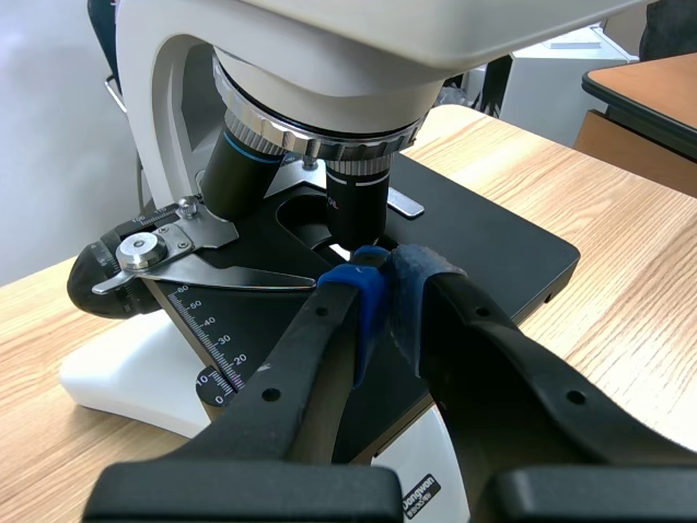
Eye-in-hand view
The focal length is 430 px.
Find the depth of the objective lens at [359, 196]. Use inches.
5.6 in
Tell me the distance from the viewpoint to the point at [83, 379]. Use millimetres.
285 mm
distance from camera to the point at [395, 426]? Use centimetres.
11.8 cm
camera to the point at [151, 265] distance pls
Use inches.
6.3 in
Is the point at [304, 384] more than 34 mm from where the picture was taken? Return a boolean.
true
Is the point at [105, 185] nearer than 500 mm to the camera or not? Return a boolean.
false
